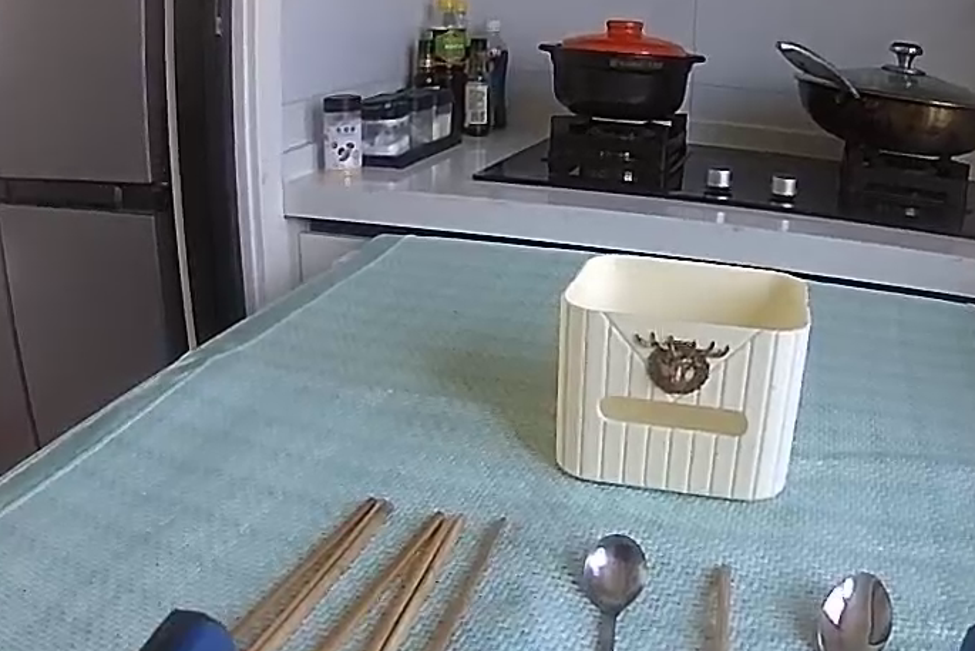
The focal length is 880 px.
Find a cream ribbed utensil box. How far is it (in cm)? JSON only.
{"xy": [681, 363], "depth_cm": 55.6}
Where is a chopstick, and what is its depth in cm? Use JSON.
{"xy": [444, 633], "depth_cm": 44.6}
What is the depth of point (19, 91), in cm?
116.2
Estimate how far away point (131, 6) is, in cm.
105.0
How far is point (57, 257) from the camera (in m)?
1.25
